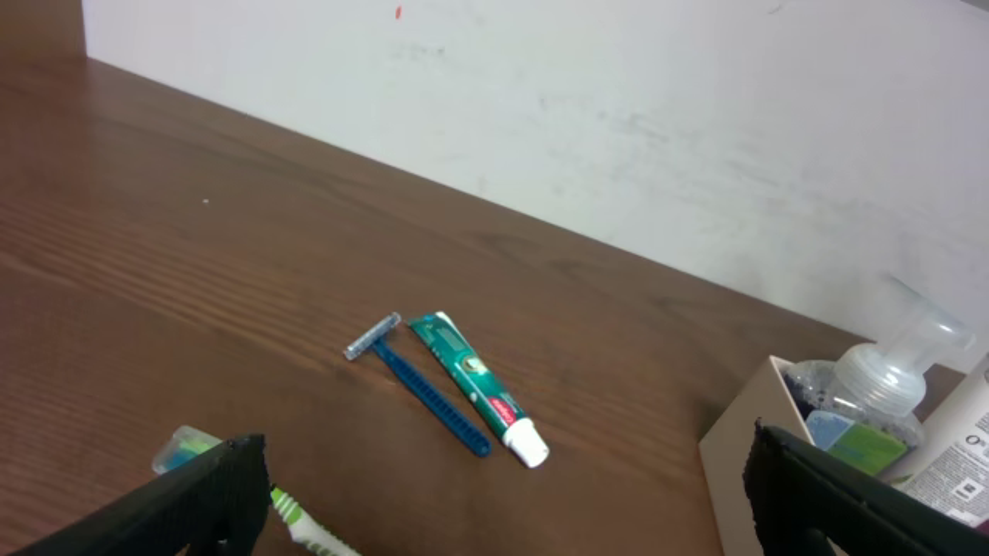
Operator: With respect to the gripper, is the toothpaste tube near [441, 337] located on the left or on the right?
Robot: left
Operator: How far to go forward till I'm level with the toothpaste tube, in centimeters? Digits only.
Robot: 23.5
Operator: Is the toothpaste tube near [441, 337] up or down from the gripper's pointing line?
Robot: down
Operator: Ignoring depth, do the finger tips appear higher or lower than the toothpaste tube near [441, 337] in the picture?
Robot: lower
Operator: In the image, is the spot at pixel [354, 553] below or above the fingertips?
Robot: below
